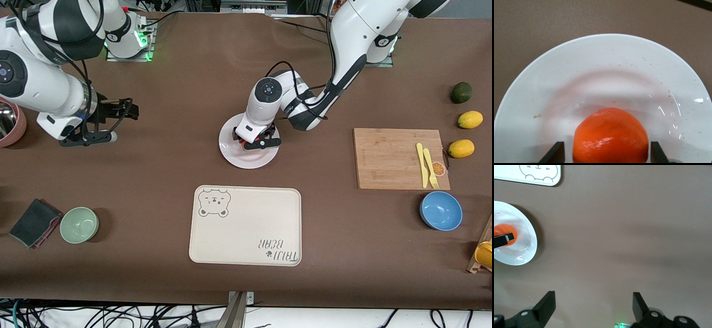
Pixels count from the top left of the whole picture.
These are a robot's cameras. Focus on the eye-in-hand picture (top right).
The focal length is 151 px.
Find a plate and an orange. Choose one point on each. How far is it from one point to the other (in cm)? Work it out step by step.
Plate: at (608, 59), depth ≈ 14.5 cm
Orange: at (611, 143), depth ≈ 11.9 cm
Difference in the image plane ≈ 7.1 cm
Depth difference = 14.5 − 11.9 = 2.6 cm
Straight-line distance = √(difference in the image plane² + depth difference²) = √(7.1² + 2.6²) = 7.6 cm
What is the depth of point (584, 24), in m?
0.161
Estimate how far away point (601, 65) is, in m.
0.149
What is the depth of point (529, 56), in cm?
15.9
